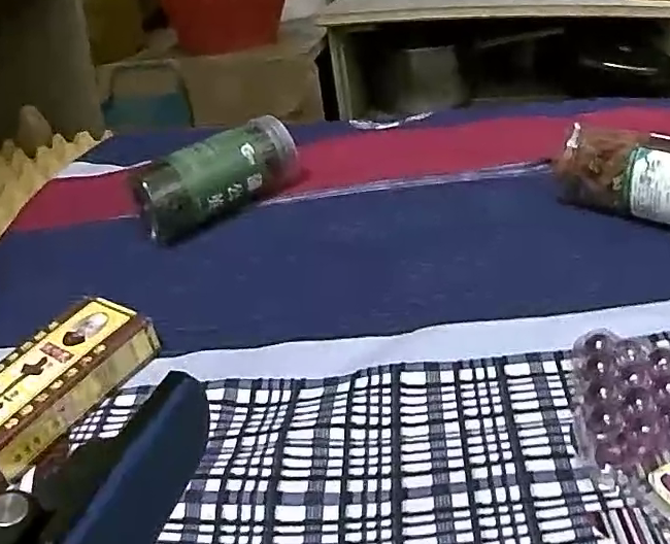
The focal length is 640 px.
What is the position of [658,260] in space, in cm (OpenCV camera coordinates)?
(19.2, -0.4, 34.7)

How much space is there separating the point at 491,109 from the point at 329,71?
44.8 cm

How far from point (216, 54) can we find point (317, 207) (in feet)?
1.780

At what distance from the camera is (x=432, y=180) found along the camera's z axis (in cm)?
48.1

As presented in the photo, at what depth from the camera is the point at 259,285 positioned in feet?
1.289

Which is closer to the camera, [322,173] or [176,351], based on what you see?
[176,351]

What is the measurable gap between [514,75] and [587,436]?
0.969 metres

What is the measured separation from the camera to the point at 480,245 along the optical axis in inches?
15.44

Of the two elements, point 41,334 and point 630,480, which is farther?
point 41,334

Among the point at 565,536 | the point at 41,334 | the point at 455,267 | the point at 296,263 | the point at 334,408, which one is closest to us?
the point at 565,536

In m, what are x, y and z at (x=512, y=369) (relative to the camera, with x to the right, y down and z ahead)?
(0.083, 0.048, 0.295)

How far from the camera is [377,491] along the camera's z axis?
0.245 metres

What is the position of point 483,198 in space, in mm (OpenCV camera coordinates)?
(106, -52, 443)

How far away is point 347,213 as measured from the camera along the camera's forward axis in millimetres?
456

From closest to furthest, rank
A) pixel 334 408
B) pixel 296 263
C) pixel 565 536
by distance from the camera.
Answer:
1. pixel 565 536
2. pixel 334 408
3. pixel 296 263

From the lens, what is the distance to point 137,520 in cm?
9.0

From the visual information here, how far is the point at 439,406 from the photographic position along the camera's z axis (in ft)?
0.926

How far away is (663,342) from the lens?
0.933 feet

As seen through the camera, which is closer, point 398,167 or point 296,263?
point 296,263

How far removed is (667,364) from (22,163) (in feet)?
2.792

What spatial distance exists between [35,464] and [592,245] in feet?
1.121

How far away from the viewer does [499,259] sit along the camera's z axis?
376 millimetres

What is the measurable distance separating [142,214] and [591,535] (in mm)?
373
